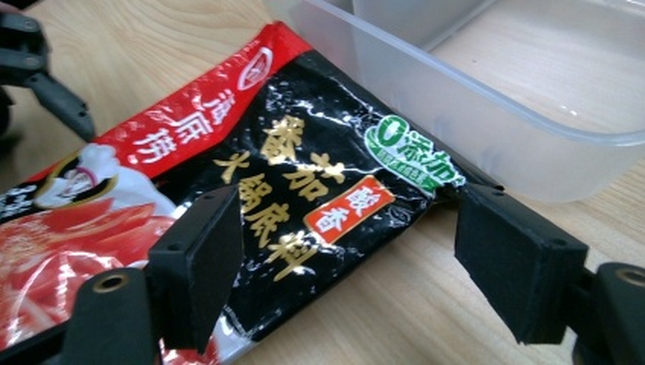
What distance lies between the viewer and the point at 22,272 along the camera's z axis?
4.93 inches

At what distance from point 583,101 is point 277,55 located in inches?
5.81

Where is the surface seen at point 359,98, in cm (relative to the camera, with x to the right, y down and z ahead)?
(1.7, -3.7, 14.6)

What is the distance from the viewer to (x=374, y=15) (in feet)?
0.51

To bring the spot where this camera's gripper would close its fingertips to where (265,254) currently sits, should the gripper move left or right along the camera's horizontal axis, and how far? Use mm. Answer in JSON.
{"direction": "left", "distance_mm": 30}

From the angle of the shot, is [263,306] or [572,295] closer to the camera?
[572,295]

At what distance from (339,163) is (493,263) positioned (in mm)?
73

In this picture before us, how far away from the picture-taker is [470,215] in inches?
3.42

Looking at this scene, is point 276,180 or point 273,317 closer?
point 273,317

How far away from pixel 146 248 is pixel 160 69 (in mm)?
181

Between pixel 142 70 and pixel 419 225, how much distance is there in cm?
24.5

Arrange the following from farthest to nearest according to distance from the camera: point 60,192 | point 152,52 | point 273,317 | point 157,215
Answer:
point 152,52, point 60,192, point 157,215, point 273,317

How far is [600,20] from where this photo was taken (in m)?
0.17

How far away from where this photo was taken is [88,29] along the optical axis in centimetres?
32.7

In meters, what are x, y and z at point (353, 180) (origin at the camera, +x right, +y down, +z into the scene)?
(0.013, -0.001, 0.131)

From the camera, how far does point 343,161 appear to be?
0.449 feet

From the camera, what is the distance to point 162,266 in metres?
0.06

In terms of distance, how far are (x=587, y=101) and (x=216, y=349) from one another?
18.6 centimetres

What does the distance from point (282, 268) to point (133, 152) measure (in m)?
0.11

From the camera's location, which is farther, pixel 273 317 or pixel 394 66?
pixel 394 66

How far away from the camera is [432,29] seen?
0.18 m

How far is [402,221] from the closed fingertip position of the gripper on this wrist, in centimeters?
2.2

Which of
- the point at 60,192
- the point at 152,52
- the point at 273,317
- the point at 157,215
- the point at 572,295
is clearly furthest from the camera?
the point at 152,52

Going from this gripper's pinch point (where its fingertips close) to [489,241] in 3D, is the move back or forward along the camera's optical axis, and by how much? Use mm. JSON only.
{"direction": "back", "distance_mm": 32}

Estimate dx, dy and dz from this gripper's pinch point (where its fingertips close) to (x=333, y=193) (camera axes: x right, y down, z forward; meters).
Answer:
(-0.004, -0.002, 0.018)

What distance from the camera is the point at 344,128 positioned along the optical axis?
0.468ft

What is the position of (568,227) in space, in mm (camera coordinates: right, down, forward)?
(93, 17, 124)
